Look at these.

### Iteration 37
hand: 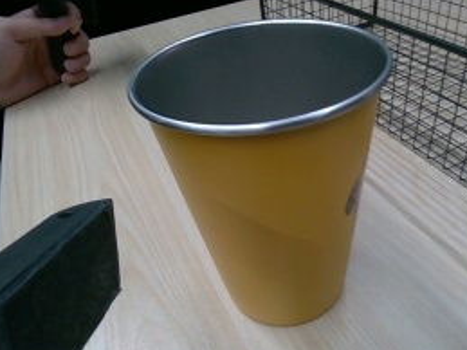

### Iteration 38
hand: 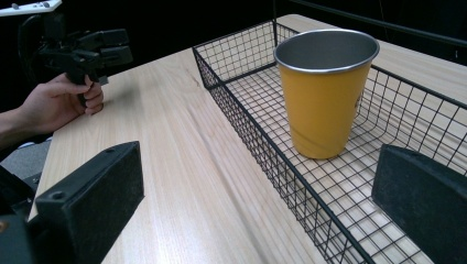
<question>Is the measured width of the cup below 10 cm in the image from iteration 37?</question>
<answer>Yes.</answer>
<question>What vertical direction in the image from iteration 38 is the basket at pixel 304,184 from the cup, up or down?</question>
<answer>down</answer>
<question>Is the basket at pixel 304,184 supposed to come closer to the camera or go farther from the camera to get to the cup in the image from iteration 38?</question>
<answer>farther</answer>
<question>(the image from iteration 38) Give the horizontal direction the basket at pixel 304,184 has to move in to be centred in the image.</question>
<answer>left</answer>
